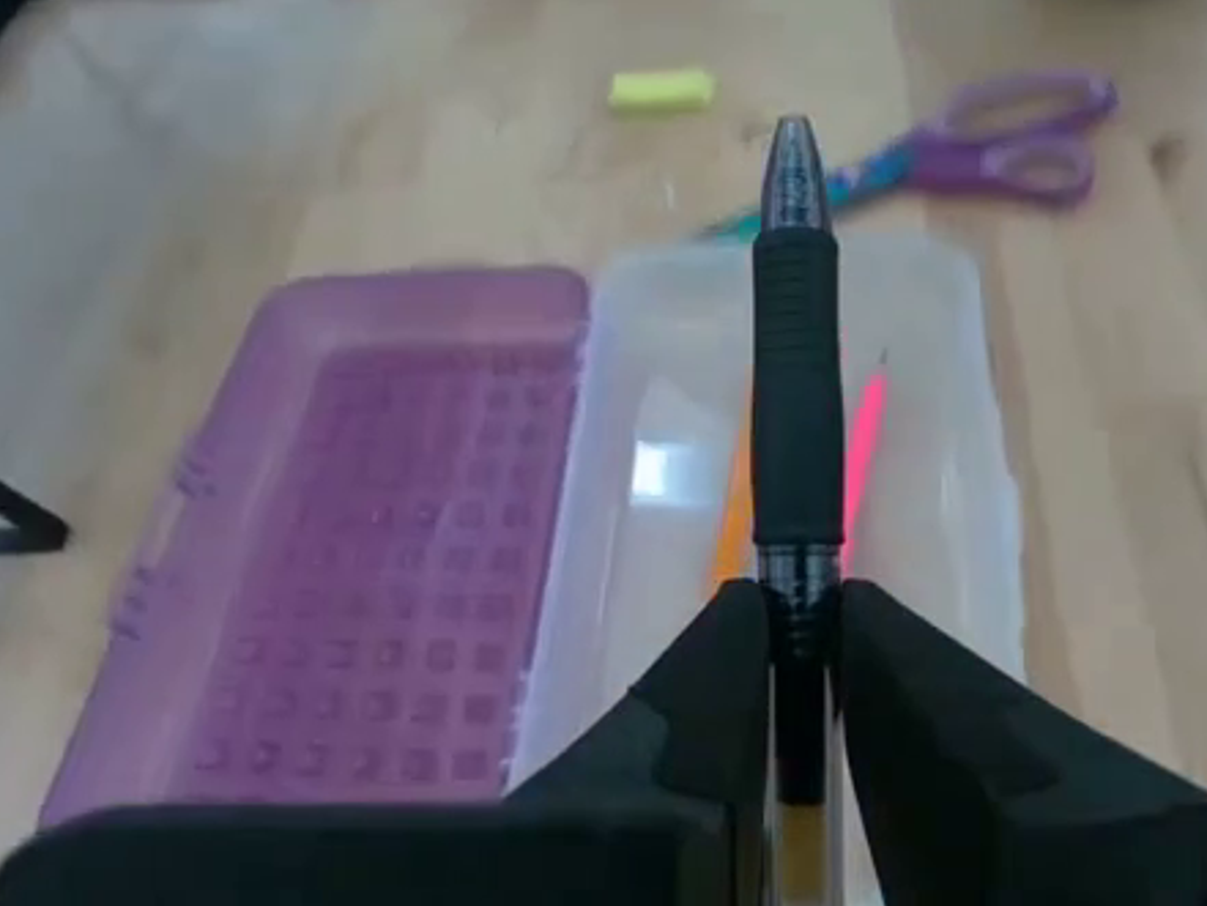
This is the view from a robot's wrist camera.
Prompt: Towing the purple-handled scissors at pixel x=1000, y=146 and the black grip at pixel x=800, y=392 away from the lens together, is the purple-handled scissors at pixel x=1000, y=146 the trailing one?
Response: no

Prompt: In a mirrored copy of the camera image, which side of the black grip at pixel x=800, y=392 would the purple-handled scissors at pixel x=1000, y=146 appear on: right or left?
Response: left

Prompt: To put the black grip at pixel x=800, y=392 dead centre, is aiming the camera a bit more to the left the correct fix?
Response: no

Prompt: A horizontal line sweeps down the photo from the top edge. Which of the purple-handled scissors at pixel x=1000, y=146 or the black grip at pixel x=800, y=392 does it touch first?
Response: the purple-handled scissors

